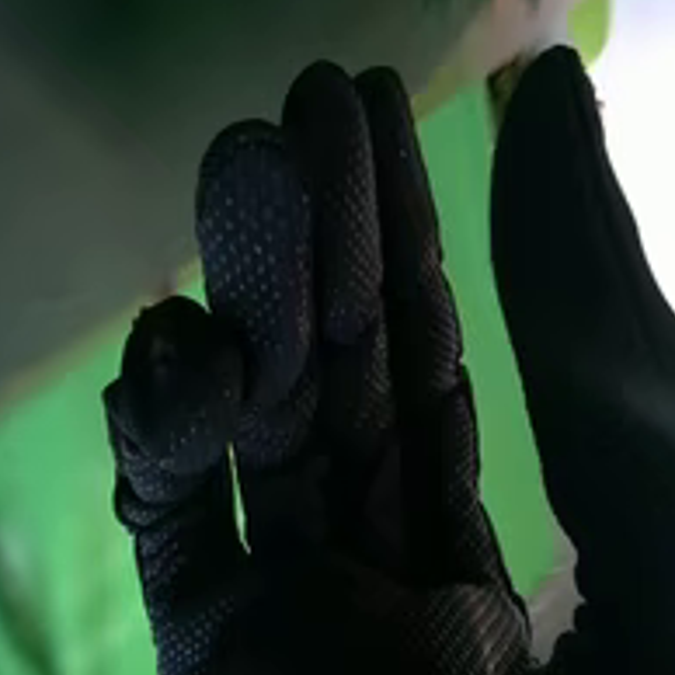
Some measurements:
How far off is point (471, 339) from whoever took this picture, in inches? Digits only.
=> 52.9
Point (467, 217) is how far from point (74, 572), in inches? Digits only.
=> 54.4
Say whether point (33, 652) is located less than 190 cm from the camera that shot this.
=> yes
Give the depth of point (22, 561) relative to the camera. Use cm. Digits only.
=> 113.8
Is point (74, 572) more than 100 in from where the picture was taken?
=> no
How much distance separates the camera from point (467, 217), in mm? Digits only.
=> 1325
